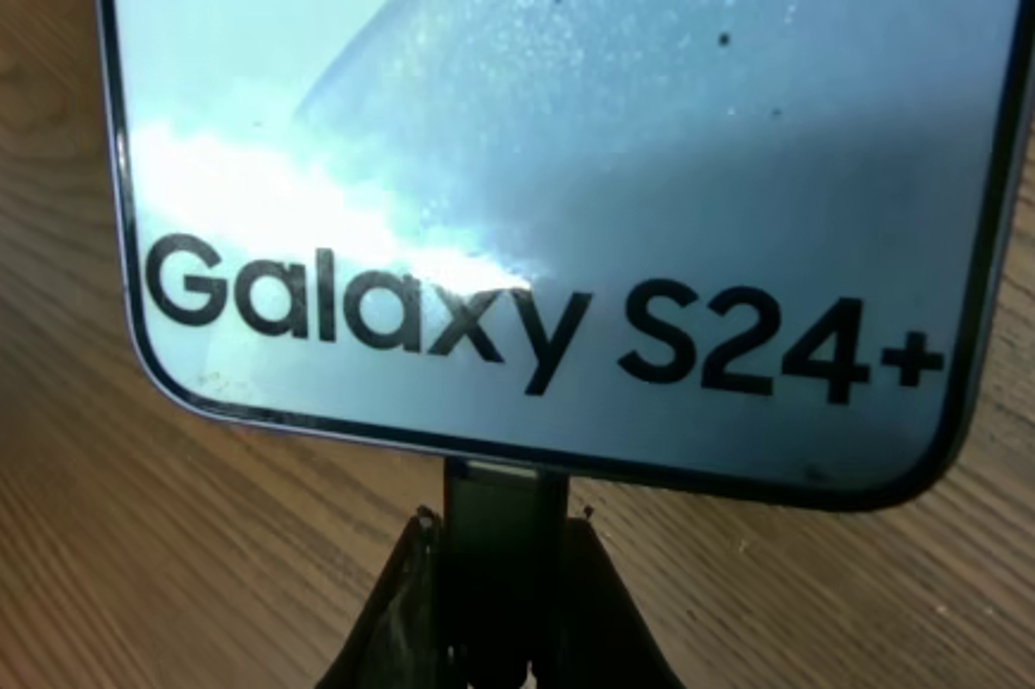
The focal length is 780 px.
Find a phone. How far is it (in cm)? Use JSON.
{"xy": [568, 106], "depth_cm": 5.9}
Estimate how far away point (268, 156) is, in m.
0.064
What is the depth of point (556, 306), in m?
0.063
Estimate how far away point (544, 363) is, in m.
0.064
